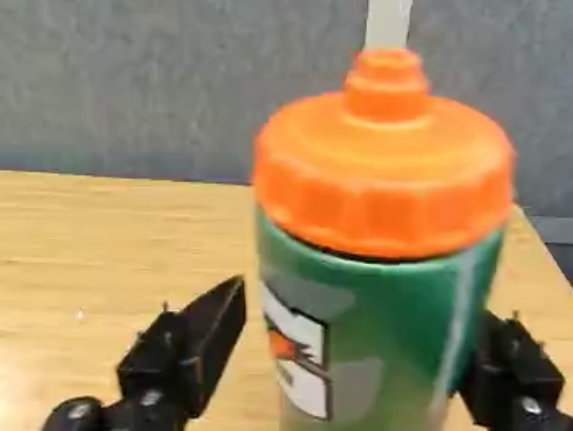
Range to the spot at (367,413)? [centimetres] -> Looks like 13 cm.
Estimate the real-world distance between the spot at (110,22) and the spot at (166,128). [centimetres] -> About 12 cm apart.
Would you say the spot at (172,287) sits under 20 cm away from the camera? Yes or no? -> no
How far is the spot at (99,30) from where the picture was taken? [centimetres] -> Its depth is about 43 cm.
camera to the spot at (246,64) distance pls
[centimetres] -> Maybe 43 cm.
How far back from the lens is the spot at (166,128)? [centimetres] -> The camera is 48 cm from the spot at (166,128).
